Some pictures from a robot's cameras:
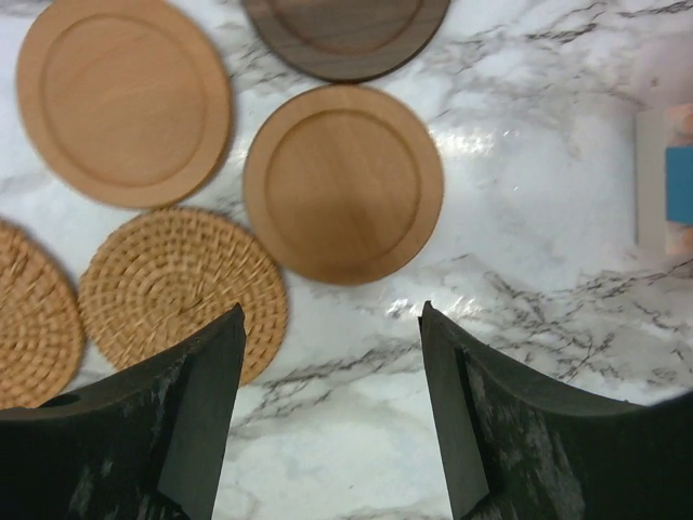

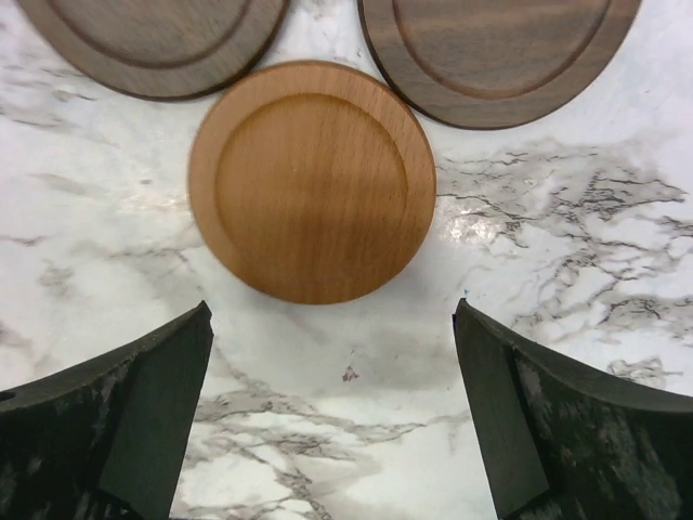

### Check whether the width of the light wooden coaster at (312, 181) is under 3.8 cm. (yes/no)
No.

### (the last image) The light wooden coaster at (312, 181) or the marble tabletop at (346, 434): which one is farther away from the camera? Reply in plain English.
Of the light wooden coaster at (312, 181) and the marble tabletop at (346, 434), the one farther from the camera is the marble tabletop.

